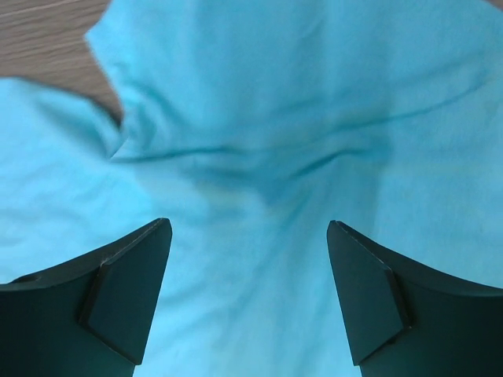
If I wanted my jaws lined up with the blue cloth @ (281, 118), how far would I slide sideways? 0.7 inches right
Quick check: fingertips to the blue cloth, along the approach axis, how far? 2.3 inches
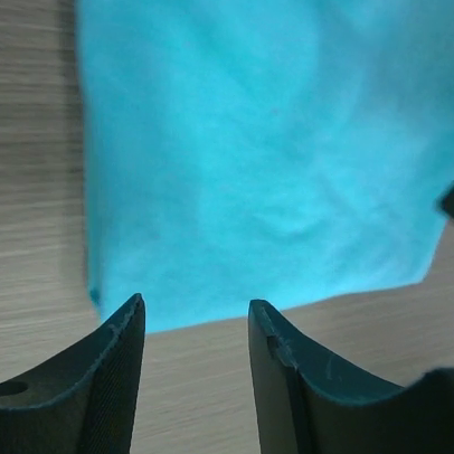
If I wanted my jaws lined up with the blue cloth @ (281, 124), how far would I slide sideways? 1.4 inches right
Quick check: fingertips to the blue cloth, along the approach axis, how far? 3.2 inches
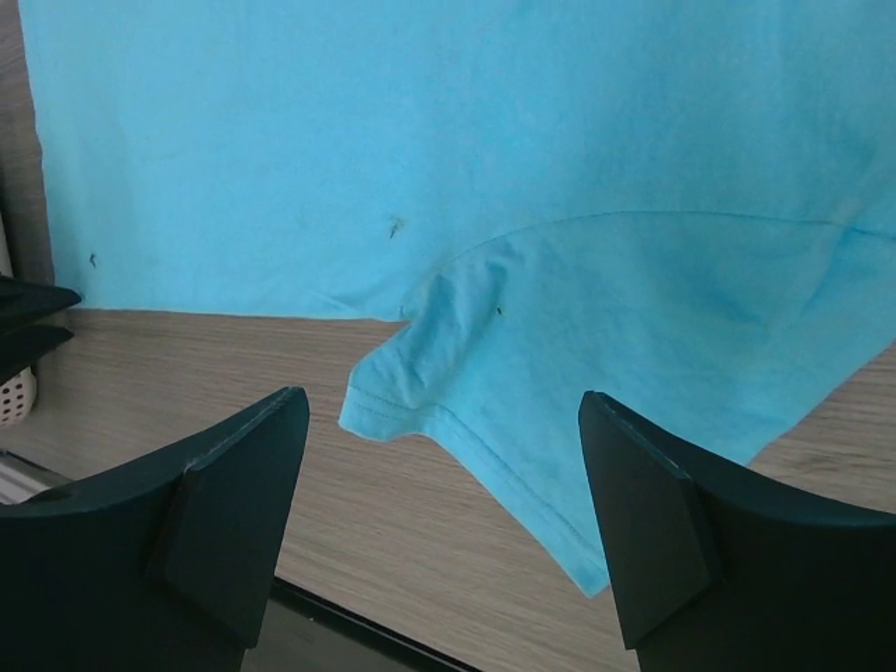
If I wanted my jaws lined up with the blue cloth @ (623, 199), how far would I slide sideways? 2.7 inches right
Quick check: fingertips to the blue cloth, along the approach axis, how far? 3.7 inches
